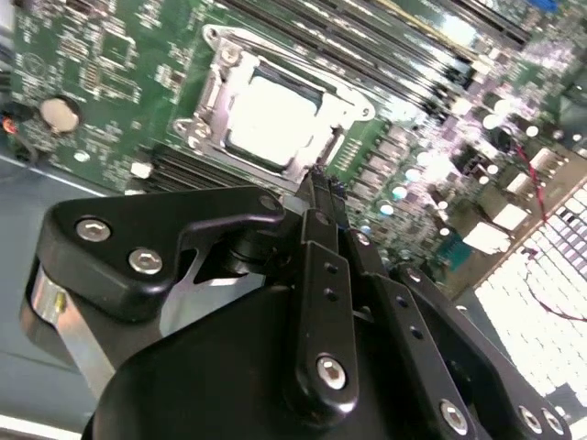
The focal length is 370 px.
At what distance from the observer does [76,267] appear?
6.6cm

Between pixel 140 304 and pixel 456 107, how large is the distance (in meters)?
0.185

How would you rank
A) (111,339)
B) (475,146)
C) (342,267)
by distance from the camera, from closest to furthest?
(111,339), (342,267), (475,146)

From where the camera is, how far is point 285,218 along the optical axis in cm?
11.8

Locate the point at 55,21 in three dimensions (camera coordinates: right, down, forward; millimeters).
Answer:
(-124, -103, 188)

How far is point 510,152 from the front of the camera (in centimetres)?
20.3

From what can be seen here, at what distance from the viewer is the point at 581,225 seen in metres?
0.188

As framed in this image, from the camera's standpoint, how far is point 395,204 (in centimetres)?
24.5

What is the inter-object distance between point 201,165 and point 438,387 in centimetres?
19.1

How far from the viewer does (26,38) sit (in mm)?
193

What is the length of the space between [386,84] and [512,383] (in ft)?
0.533

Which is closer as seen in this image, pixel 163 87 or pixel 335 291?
pixel 335 291

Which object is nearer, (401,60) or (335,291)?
(335,291)

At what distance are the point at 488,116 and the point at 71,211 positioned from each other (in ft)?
0.693

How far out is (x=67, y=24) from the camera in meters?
0.188

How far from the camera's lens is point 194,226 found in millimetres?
87

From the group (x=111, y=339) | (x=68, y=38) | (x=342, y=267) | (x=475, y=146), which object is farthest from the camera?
(x=475, y=146)

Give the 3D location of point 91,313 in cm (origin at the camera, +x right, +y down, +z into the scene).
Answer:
(-3.8, 1.8, 6.8)

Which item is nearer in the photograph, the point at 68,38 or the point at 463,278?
the point at 68,38

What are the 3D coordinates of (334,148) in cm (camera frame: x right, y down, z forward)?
(2.5, -4.2, 21.9)

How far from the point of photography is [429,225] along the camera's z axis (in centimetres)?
25.4

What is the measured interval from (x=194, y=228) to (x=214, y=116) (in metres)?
0.136
